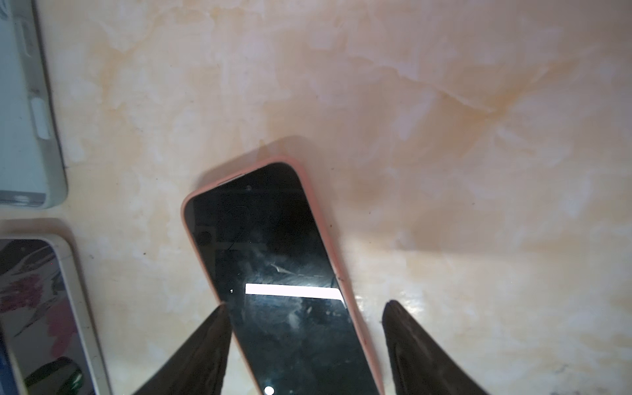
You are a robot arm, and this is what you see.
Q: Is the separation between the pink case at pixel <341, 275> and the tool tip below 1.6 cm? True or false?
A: False
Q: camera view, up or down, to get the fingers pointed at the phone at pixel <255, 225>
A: Up
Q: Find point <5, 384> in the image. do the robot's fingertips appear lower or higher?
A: Higher
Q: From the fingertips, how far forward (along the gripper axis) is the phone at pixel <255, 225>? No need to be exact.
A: 4 cm
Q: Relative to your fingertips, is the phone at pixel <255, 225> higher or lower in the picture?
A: Higher
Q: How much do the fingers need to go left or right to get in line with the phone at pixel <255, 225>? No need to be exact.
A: 3 cm to the left
